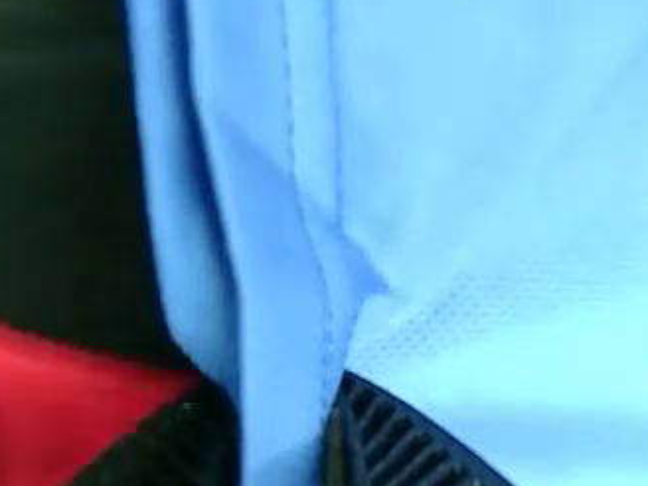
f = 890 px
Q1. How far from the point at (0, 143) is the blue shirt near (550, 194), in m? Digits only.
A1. 0.090

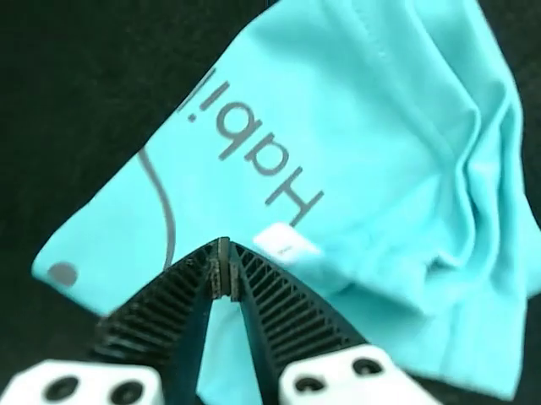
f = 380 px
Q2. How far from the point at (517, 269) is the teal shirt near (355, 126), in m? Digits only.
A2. 0.095

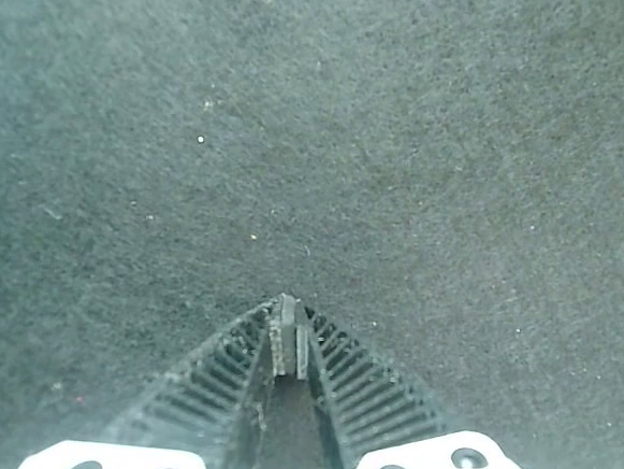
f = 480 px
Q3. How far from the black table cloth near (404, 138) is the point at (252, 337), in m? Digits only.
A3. 0.059

